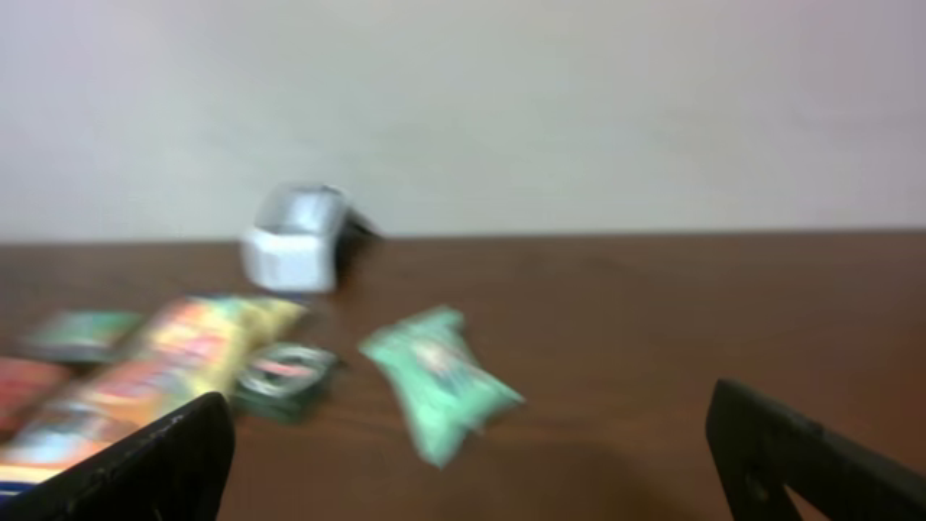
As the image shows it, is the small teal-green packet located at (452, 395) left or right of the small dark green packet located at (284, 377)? Right
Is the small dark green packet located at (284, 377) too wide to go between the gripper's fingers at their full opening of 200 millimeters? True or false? False
